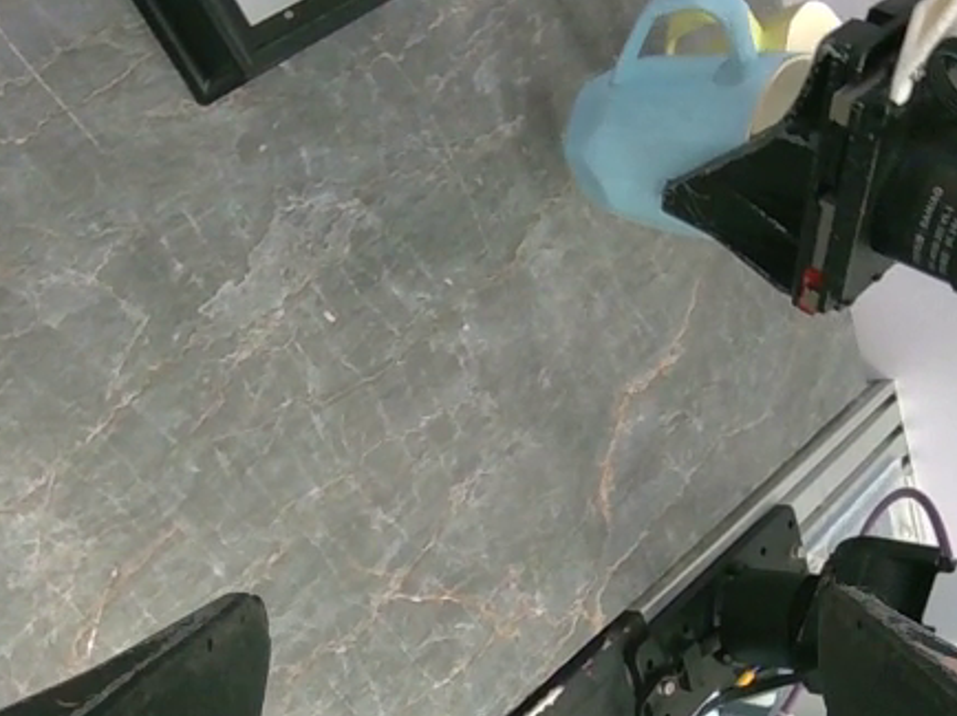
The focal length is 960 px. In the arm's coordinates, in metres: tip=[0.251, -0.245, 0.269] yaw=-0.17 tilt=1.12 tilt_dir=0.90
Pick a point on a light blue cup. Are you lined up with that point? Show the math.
Light blue cup: pixel (662, 111)
Where the gripper would land if lowered vertically: (25, 562)
Offset right in the picture ≈ 0.217 m
Offset up in the picture ≈ 0.189 m
Picture right, in the arm's axes = (cos(yaw), sin(yaw)) = (cos(-0.17), sin(-0.17)) = (0.986, -0.169)
Picture up, in the arm's axes = (-sin(yaw), cos(yaw)) = (0.169, 0.986)
Move = offset right × picture right + offset up × picture up = 0.217 × (0.986, -0.169) + 0.189 × (0.169, 0.986) = (0.246, 0.150) m
Target = tip + move = (0.251, -0.245) + (0.246, 0.150) = (0.497, -0.095) m
Length of the move = √(0.246² + 0.150²) = 0.288 m
Lined up (within 0.02 m)? 0.288 ≥ 0.02, so no
